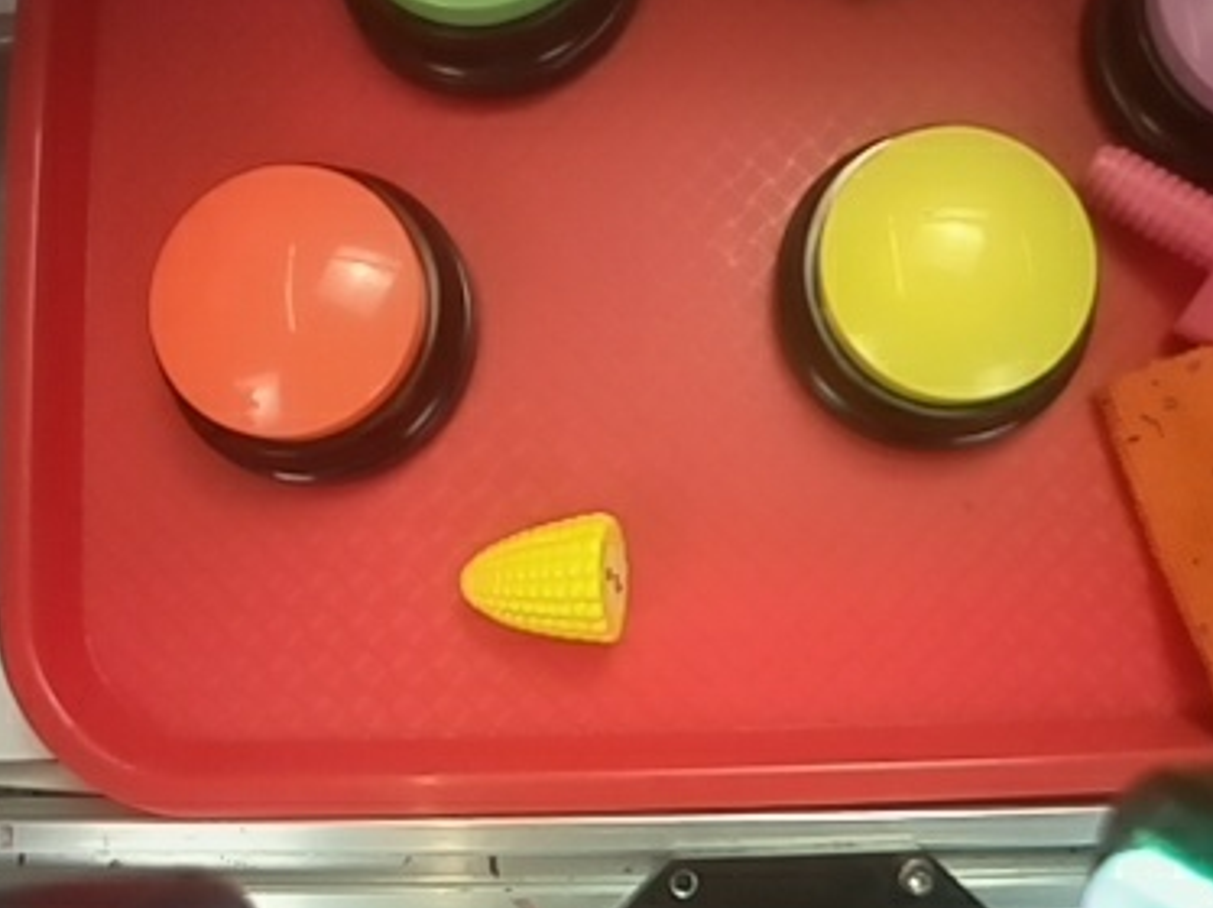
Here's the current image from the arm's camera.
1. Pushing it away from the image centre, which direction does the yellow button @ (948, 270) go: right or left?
Right
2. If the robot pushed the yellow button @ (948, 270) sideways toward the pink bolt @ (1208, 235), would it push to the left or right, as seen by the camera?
Right
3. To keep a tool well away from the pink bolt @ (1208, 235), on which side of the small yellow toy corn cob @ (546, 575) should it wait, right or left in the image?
Left
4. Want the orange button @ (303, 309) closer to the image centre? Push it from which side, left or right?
Left
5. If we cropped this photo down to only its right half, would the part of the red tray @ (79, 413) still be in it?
No
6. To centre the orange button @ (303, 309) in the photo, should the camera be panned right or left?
Left
